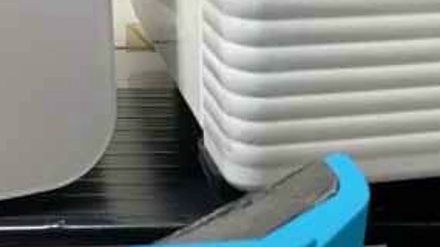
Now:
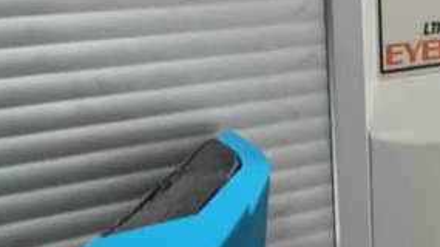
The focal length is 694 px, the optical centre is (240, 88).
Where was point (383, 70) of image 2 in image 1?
out of view
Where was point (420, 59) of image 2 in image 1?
out of view
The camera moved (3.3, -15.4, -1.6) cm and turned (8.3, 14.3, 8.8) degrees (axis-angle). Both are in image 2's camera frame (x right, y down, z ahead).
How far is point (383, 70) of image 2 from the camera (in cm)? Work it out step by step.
Same point in image 1: out of view, so can't triangulate
Depth by eye ~ 16.4 cm
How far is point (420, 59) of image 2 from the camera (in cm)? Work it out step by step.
Same point in image 1: out of view, so can't triangulate
Depth by eye ~ 16.7 cm
